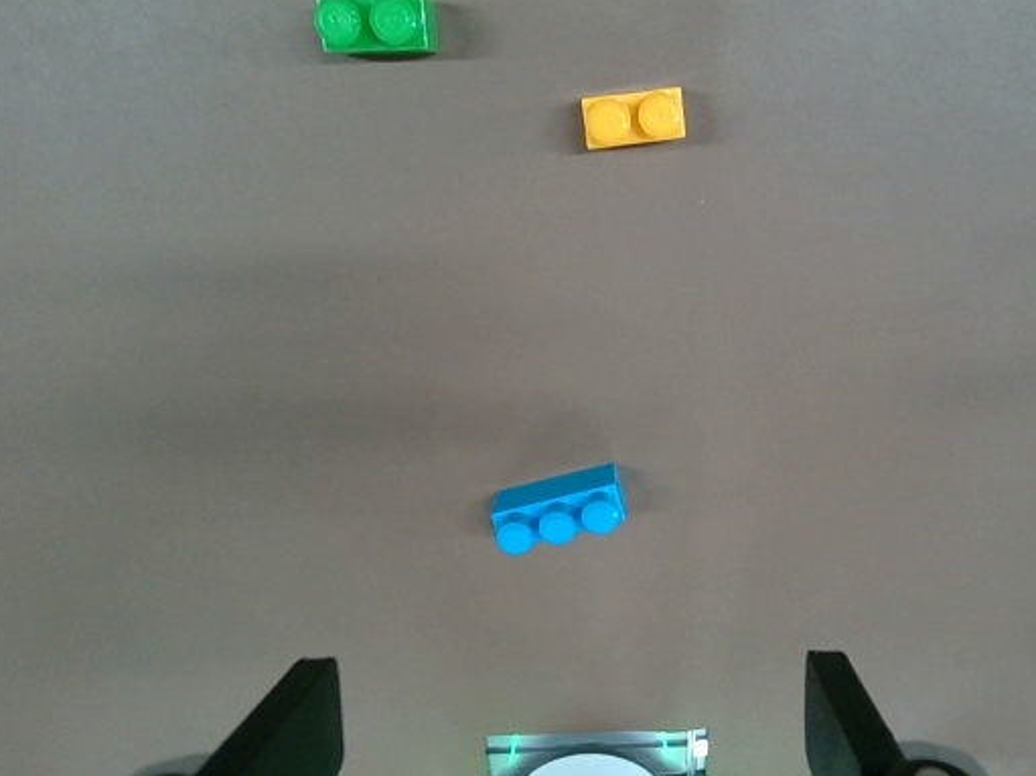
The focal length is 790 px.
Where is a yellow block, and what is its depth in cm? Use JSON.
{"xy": [617, 118], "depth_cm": 48.4}
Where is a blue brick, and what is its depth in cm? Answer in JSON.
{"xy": [564, 505], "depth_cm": 57.5}
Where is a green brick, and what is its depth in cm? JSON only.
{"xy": [357, 23], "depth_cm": 45.3}
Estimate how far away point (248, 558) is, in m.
0.62
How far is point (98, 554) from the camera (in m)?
0.62
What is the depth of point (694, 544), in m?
0.64
